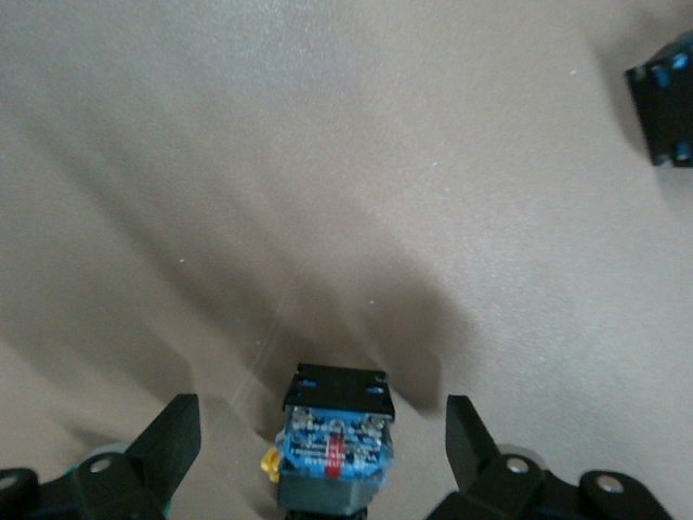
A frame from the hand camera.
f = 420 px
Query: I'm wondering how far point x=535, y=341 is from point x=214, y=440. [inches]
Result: approx 4.9 inches
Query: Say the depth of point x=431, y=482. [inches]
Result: Somewhere near 6.4 inches.
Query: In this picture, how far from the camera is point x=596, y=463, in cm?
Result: Approximately 16.1 centimetres.
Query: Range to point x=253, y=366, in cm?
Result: 15.2 centimetres.
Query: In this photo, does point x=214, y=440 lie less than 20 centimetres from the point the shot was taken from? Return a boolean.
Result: true
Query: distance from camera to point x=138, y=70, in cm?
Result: I'd estimate 13.0 centimetres.
